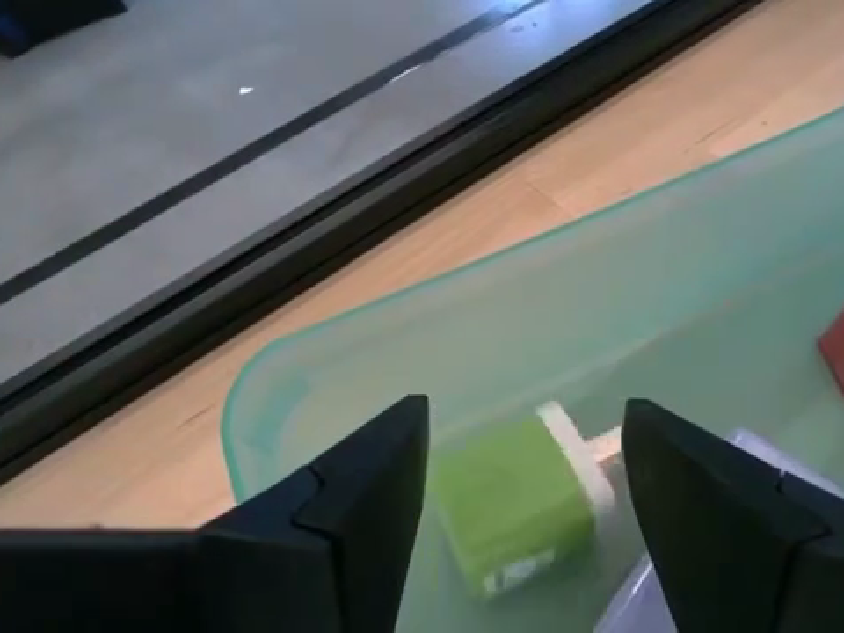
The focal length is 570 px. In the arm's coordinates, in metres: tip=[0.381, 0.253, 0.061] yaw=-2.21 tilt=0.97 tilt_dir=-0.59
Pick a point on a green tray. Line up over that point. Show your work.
Green tray: at (667, 305)
Going straight down, the gripper lands at: (523, 479)
Offset right in the picture: about 0.053 m
Offset up in the picture: about 0.070 m
Picture right, in the arm's axes = (cos(yaw), sin(yaw)) = (cos(-2.21), sin(-2.21)) = (-0.597, -0.803)
Picture up, in the arm's axes = (-sin(yaw), cos(yaw)) = (0.803, -0.597)
Move = offset right * picture right + offset up * picture up = 0.053 * (-0.597, -0.803) + 0.070 * (0.803, -0.597) = (0.025, -0.084) m
Target = tip + move = (0.381, 0.253) + (0.025, -0.084) = (0.406, 0.169) m
Distance to move = sqrt(0.025^2 + (-0.084)^2) = 0.088 m
Lined up before moving (within 0.02 m)? 0.088 >= 0.02, so no
